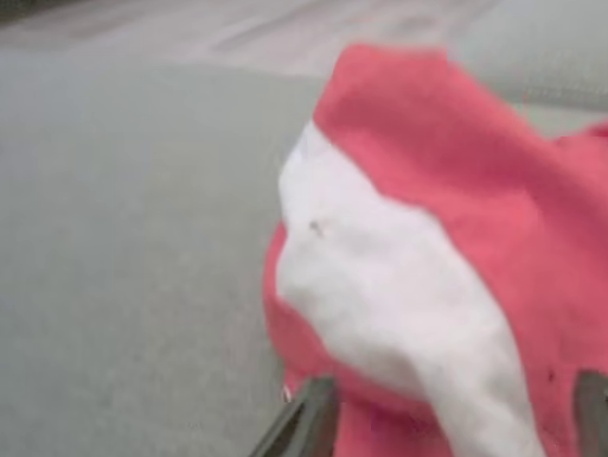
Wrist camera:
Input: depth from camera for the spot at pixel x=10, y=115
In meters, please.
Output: About 0.401 meters.
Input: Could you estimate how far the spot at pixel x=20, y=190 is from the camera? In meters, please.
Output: Roughly 0.317 meters.
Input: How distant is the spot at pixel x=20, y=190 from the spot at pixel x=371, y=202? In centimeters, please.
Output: Looks like 21.0 centimeters.
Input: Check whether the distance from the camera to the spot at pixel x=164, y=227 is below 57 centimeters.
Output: Yes.
